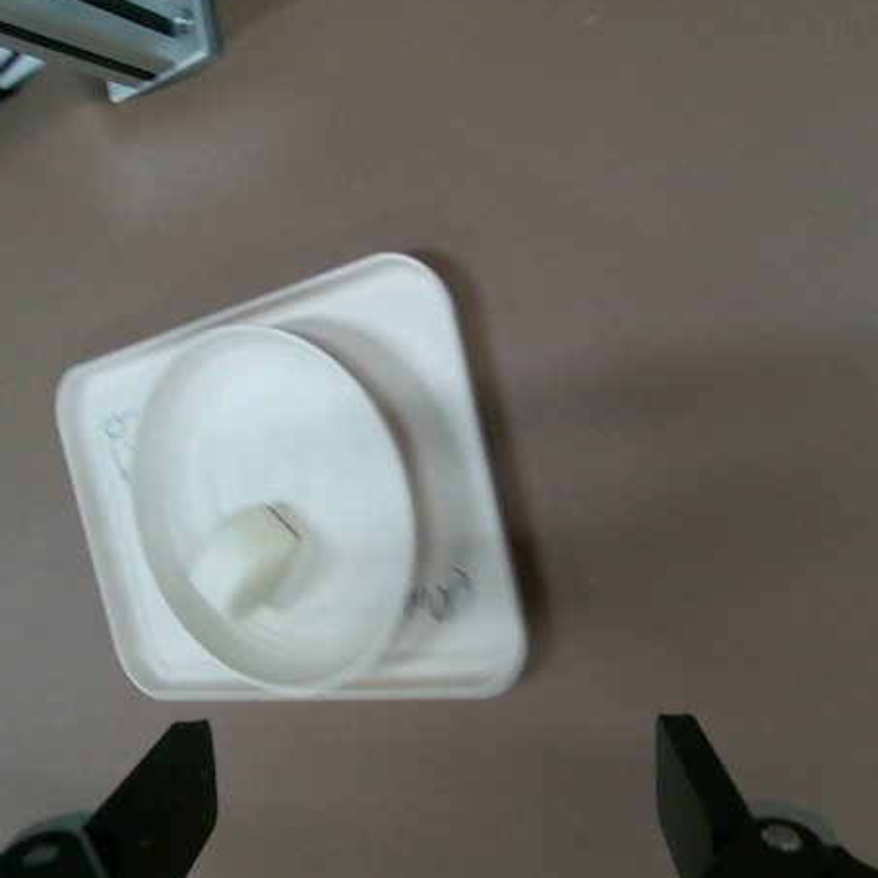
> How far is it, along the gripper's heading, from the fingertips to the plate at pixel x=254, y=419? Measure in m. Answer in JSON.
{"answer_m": 0.267}
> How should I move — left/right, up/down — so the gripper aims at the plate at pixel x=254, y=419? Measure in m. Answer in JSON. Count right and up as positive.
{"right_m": -0.117, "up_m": 0.050}
